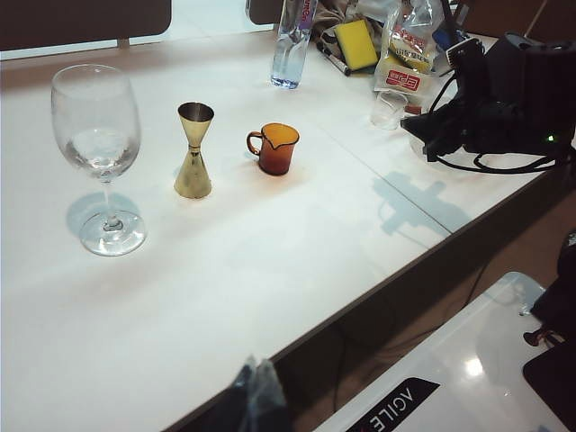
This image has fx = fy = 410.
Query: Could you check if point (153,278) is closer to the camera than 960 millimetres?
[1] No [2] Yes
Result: [2]
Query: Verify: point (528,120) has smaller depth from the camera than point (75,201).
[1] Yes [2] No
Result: [1]
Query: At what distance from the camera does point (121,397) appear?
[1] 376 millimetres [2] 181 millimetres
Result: [1]
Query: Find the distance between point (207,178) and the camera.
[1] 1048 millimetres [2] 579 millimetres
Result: [2]
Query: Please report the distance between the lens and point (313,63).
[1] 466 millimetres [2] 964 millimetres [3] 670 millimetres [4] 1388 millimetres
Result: [2]
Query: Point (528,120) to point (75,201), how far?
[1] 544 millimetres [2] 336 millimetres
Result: [1]
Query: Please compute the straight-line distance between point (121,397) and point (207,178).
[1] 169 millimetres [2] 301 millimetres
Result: [2]
